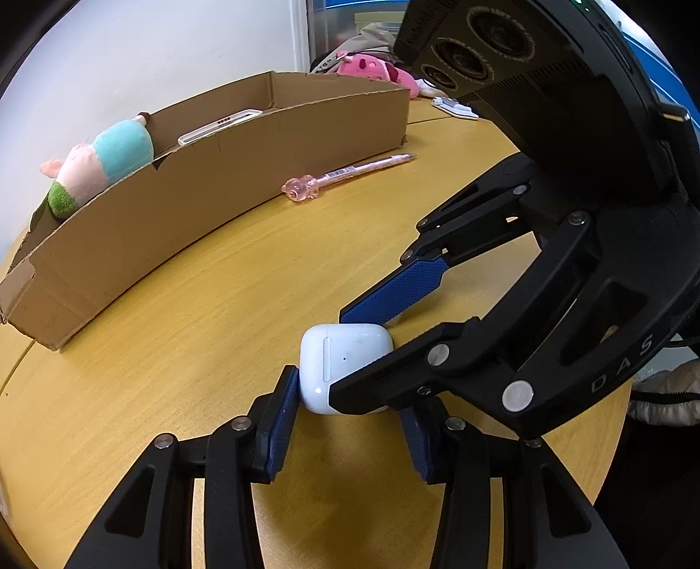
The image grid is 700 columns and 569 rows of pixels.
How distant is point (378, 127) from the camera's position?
23.2 cm

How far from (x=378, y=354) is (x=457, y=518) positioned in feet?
0.262

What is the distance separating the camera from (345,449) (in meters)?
0.108

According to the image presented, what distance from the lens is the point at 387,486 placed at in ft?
0.319

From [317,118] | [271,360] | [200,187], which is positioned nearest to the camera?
[271,360]

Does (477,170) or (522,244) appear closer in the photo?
(522,244)

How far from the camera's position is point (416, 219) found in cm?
19.9

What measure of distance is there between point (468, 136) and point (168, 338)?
0.461m

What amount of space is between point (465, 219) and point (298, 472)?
0.444 ft

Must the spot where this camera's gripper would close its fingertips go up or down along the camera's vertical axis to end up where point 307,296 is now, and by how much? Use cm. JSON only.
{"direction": "up", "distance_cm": 3.8}

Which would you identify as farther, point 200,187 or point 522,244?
point 522,244

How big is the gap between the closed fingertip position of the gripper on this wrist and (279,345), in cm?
3.8

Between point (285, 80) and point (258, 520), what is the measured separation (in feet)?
1.860

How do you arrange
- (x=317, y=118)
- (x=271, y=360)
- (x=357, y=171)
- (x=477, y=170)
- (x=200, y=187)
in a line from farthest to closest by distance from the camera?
1. (x=477, y=170)
2. (x=357, y=171)
3. (x=317, y=118)
4. (x=200, y=187)
5. (x=271, y=360)

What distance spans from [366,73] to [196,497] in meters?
0.673

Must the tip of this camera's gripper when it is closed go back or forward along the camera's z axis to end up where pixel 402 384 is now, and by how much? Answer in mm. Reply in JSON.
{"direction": "back", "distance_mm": 54}

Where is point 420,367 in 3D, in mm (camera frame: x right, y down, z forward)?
(22, 19, 76)

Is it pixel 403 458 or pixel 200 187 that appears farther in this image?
pixel 200 187

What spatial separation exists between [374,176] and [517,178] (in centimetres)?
16.9

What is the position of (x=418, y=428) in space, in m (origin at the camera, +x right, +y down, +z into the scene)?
(0.022, 0.040, 0.076)

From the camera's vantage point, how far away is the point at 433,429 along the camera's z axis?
7.3cm

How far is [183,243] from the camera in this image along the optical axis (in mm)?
177

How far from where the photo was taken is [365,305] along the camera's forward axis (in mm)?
128

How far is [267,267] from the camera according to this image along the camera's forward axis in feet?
0.561

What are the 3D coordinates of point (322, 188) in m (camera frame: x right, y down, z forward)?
(-0.021, -0.100, 0.223)

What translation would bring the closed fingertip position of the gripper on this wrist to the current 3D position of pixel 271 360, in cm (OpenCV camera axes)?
(-3.8, -0.5, 0.3)

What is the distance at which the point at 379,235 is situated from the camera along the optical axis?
0.616 ft
